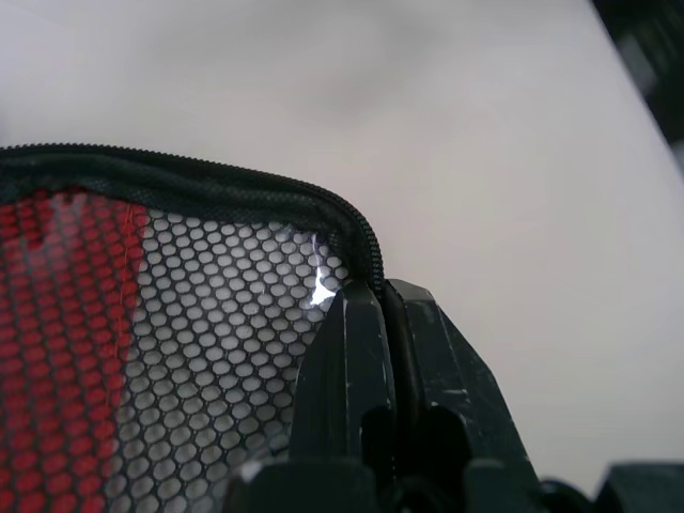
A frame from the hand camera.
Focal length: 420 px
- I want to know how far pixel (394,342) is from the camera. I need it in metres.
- 0.073 m
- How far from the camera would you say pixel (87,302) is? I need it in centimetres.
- 9.8 cm
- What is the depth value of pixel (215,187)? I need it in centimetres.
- 11.2 cm
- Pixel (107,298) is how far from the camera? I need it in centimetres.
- 9.9 cm
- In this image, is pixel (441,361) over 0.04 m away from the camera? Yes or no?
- yes
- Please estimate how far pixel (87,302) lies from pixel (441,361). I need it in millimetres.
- 82 mm
